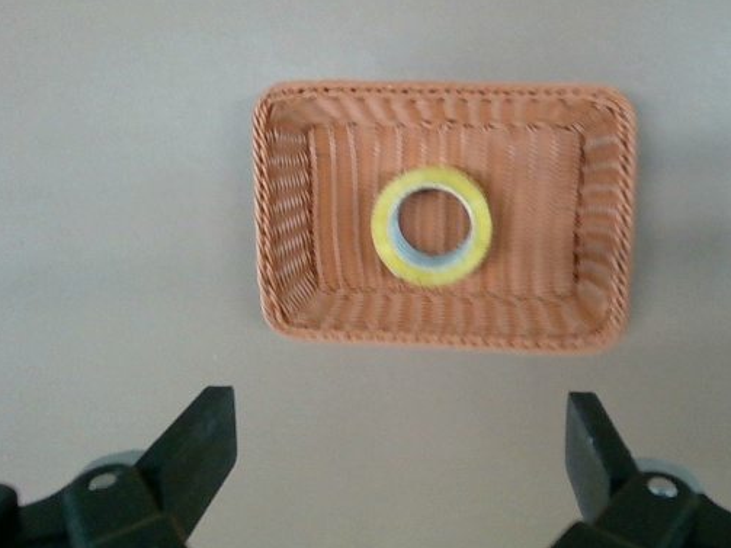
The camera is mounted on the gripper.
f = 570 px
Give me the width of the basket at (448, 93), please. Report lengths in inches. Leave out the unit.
9.6

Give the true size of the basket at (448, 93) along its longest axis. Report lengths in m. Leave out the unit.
0.346

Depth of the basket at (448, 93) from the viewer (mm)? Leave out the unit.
502

